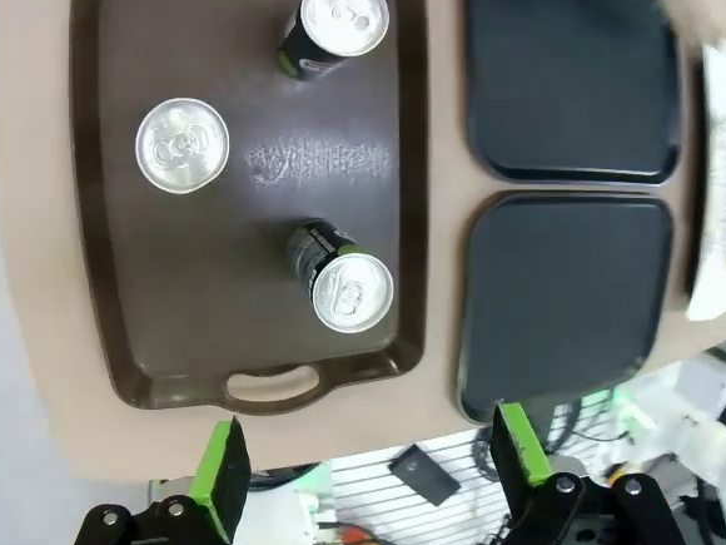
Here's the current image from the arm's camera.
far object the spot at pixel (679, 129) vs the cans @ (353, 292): The spot at pixel (679, 129)
